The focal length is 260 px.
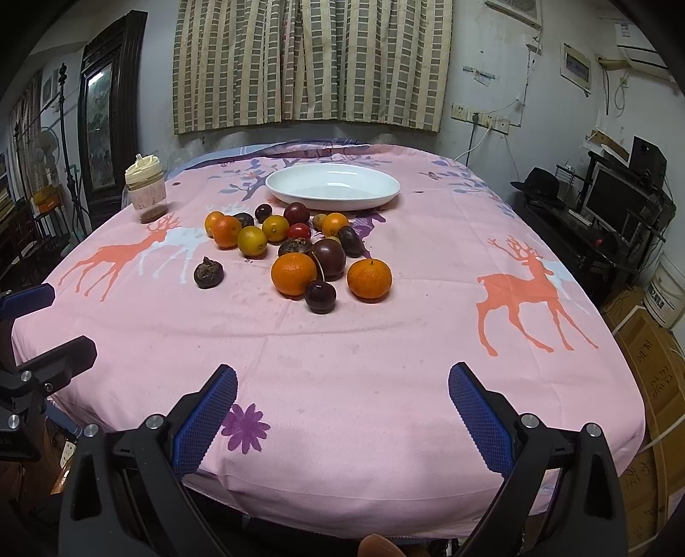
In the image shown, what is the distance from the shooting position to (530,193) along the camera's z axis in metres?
0.987

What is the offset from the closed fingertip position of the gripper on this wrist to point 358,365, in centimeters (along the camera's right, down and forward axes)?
(0.9, 1.8, 6.3)

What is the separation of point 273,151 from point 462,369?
2.637ft

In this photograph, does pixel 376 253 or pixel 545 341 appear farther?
pixel 376 253

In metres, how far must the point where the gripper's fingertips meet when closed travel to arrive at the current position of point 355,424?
0.054

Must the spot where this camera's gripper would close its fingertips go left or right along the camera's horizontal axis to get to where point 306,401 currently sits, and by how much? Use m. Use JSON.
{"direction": "left", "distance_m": 0.026}

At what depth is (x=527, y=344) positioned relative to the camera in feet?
0.710

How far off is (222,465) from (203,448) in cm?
7.8

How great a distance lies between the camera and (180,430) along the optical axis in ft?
0.202

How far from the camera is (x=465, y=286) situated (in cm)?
28.0

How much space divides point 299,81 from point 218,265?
3.780 ft

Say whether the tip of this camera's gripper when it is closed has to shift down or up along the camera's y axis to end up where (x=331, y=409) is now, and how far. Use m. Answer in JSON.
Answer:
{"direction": "down", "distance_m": 0.040}

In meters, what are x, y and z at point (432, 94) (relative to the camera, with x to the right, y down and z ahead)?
(0.397, -0.891, 0.897)

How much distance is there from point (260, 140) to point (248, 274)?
125.5 centimetres

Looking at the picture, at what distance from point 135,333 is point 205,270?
10.4 centimetres

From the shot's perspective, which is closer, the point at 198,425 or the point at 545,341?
the point at 198,425

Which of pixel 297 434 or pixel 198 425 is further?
pixel 297 434

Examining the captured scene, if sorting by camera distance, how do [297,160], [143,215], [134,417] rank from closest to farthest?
[134,417]
[143,215]
[297,160]

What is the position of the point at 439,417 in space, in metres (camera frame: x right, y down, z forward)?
(0.065, 0.086, 0.158)

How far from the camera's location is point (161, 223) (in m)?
0.387

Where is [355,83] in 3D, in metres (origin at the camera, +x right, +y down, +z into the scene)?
(0.049, -0.942, 0.918)

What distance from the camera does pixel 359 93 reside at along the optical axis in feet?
3.120

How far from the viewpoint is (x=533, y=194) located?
3.211 ft

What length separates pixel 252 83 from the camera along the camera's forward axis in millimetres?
913

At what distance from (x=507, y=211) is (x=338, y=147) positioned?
1.753 ft

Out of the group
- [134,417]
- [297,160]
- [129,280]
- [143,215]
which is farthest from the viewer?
[297,160]

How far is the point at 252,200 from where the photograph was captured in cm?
45.4
